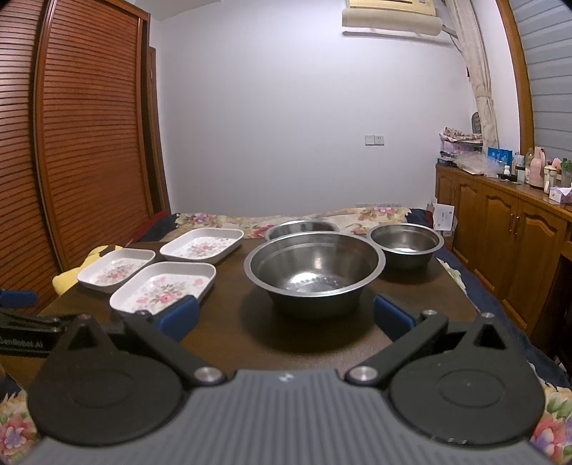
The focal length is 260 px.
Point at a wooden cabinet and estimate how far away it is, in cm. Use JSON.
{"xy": [507, 229], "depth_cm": 110.5}
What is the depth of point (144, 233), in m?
1.254
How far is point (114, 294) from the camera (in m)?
0.332
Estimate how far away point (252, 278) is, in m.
0.294
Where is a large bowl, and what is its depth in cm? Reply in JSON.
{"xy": [315, 267], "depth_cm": 39.7}
